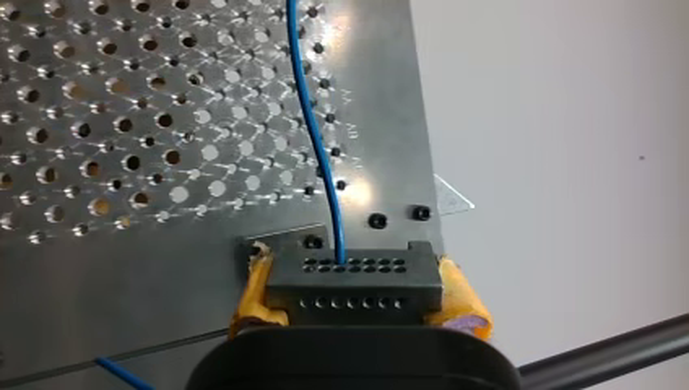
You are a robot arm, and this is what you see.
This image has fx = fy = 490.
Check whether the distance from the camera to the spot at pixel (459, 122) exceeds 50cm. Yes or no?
no
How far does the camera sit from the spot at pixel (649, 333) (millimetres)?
about 405mm
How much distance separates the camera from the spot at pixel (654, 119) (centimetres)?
about 38.6cm
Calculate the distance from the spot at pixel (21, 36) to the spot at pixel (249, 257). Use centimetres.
about 15.7cm
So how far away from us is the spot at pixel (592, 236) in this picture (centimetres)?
about 37.6cm
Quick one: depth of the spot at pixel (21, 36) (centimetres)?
about 23.9cm
